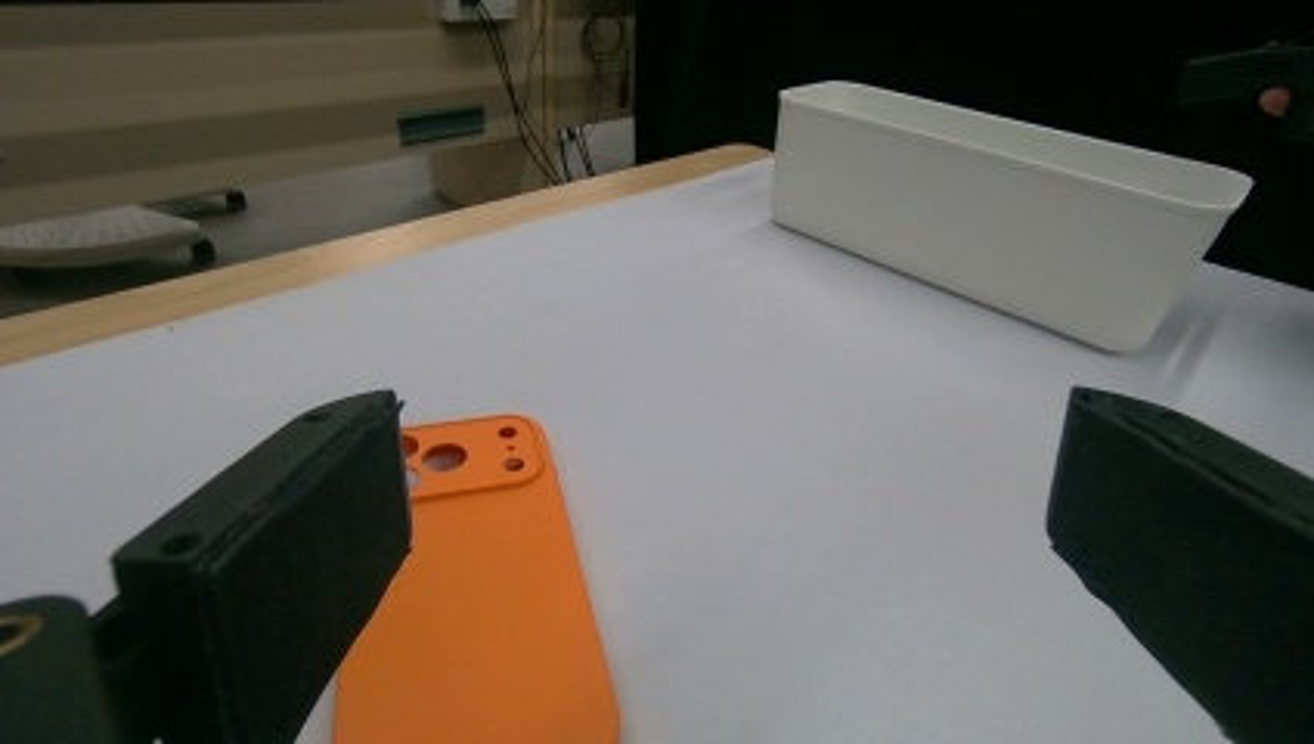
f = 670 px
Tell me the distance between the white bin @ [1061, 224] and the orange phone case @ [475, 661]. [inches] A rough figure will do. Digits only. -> 15
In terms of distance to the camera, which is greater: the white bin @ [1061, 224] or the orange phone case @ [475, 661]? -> white bin
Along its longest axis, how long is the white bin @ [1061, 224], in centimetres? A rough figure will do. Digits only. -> 25
